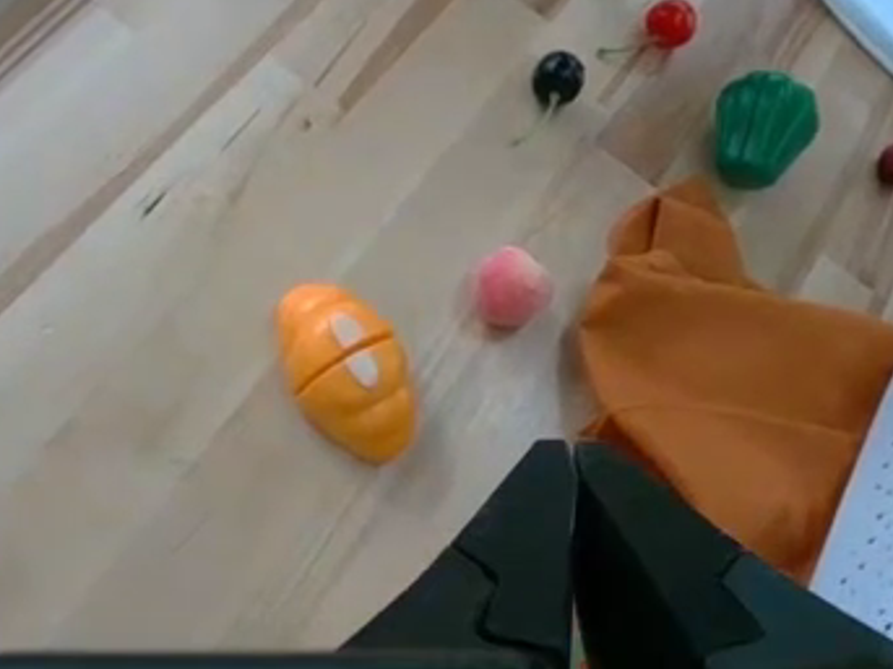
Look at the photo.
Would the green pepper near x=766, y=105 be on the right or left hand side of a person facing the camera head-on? Left
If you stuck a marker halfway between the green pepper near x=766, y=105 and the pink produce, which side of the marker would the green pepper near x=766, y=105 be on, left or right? Right
